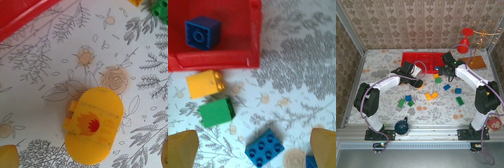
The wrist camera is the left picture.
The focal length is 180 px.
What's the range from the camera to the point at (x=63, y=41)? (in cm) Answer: 17.9 cm.
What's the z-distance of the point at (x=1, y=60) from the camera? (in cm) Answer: 17.1 cm.
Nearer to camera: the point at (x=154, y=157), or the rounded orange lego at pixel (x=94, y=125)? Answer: The rounded orange lego at pixel (x=94, y=125).
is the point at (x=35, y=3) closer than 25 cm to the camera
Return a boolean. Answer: True
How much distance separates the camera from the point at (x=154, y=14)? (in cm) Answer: 18.7 cm.
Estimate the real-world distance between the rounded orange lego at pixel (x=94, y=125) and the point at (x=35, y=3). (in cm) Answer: 11.0 cm.
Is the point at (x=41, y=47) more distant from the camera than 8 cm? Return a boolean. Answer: True
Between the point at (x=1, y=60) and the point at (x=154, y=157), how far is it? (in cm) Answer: 17.9 cm.
